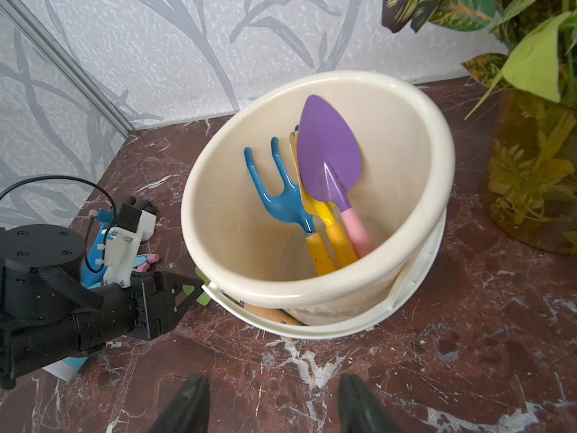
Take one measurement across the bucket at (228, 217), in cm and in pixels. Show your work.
True span ≈ 22.6 cm
Edge pixels: (289, 337), (340, 71)
Apparent span = √((340 - 289)² + (337 - 71)²) = 271 px
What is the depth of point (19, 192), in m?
0.634
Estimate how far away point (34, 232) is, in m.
0.237
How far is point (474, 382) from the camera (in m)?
0.258
